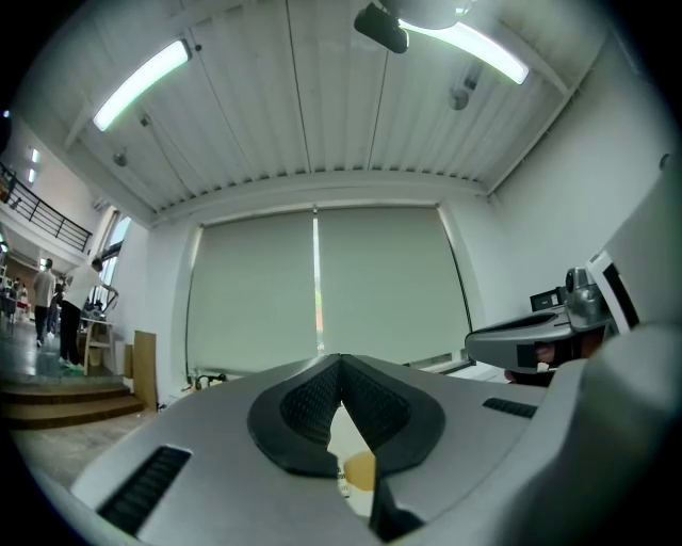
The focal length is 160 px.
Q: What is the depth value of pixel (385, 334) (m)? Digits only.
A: 1.520
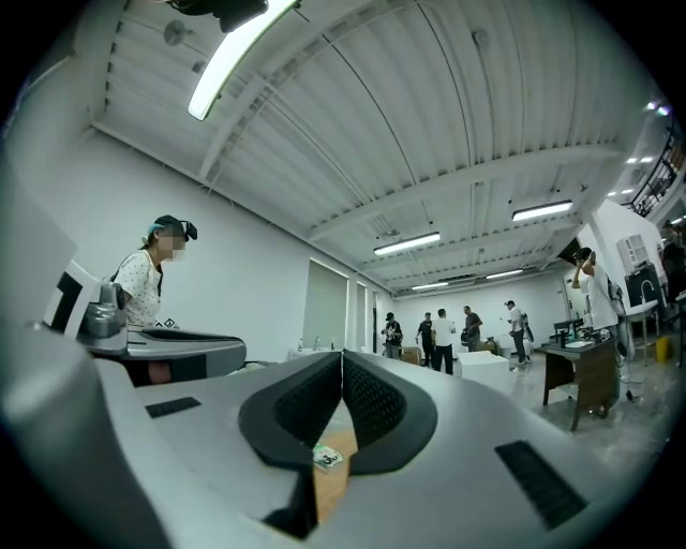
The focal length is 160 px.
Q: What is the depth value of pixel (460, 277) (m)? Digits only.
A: 4.520
